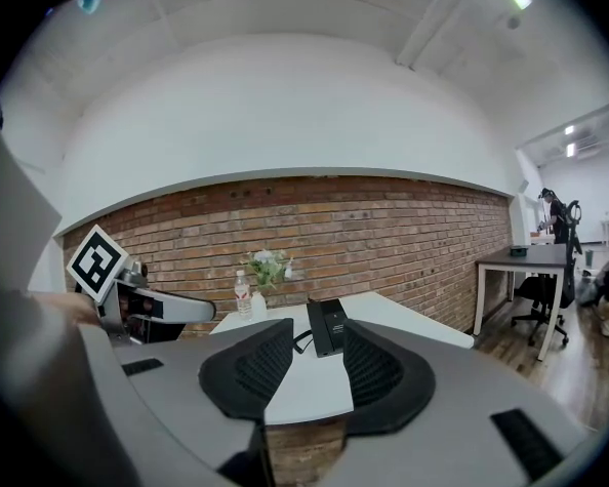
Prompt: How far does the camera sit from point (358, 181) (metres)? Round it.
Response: 0.87 meters

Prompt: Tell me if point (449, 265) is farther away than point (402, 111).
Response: yes

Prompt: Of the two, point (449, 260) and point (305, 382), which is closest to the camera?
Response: point (305, 382)

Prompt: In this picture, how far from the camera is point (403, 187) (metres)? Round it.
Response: 0.90 meters

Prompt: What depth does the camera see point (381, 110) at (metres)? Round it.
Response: 0.76 meters

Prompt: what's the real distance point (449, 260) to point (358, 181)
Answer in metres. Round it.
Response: 0.94 meters

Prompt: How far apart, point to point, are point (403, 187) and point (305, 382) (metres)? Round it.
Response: 1.15 meters

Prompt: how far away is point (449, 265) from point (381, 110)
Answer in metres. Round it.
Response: 1.23 meters

